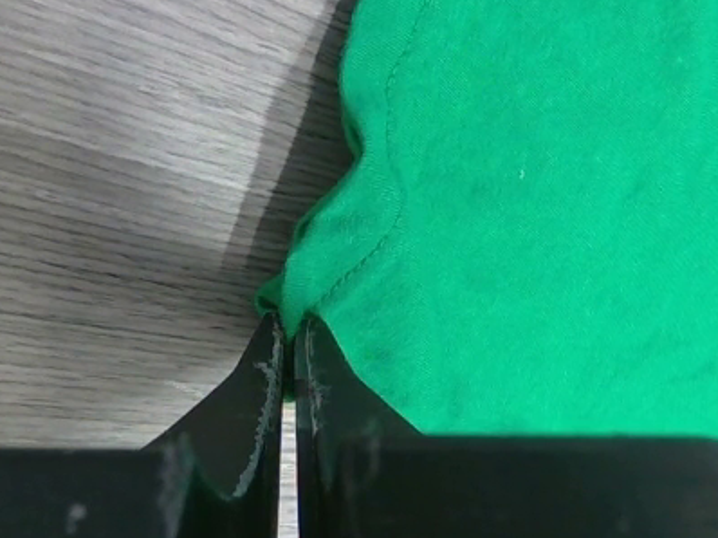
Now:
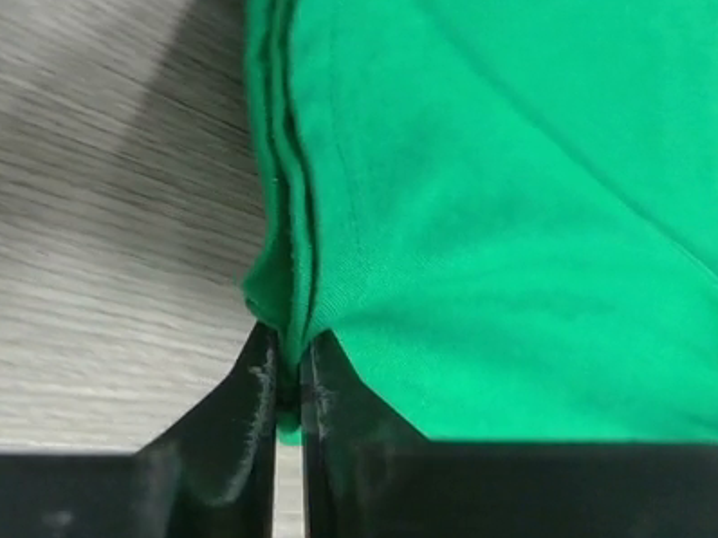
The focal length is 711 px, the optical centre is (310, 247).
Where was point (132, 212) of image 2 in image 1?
hidden
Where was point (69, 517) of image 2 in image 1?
on the gripper
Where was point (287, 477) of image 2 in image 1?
moved
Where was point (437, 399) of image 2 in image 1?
out of view
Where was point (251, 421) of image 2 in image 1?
on the gripper
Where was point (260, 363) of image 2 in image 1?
on the gripper
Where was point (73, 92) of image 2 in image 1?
out of view
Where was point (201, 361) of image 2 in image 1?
out of view
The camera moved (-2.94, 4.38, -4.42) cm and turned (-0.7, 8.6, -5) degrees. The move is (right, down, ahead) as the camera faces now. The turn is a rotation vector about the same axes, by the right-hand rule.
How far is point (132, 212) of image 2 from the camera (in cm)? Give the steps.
In image 1: hidden, so can't triangulate
Estimated depth ≈ 17.3 cm
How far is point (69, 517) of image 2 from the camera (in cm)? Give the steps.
In image 1: it moves with the camera, so can't triangulate
Estimated depth ≈ 3.2 cm
